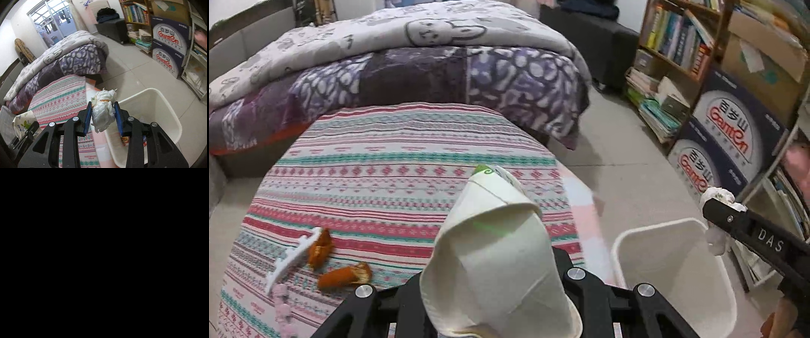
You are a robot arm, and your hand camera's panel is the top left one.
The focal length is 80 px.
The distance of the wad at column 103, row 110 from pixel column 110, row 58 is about 932 millimeters.
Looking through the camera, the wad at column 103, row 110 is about 95 millimeters away.
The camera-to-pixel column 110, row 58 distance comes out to 954 millimeters.
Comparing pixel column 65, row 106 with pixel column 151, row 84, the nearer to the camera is pixel column 65, row 106.
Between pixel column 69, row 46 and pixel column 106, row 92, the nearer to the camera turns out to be pixel column 106, row 92.
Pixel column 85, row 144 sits 195 millimeters from the camera.
